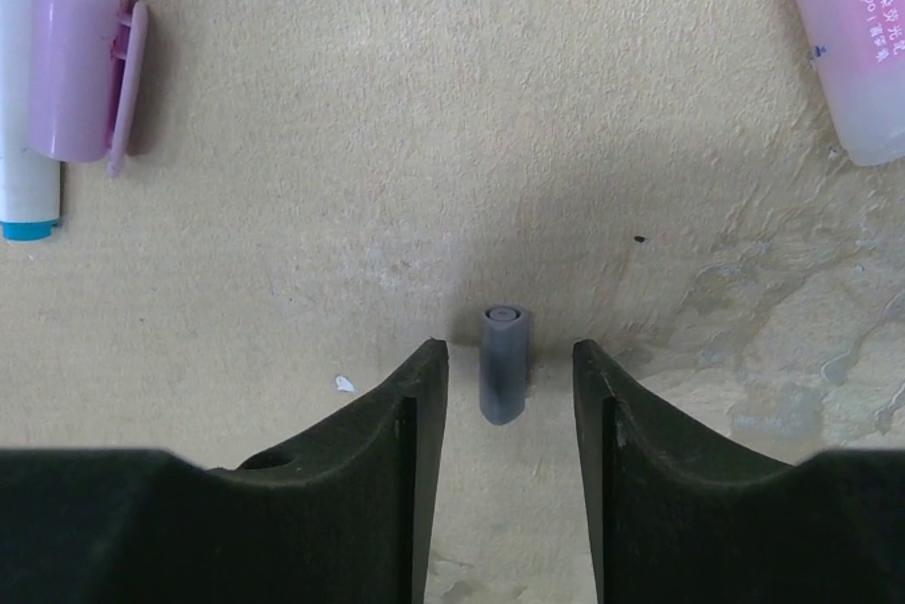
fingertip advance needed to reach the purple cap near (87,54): 3 cm
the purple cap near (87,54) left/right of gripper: left
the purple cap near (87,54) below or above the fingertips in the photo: above
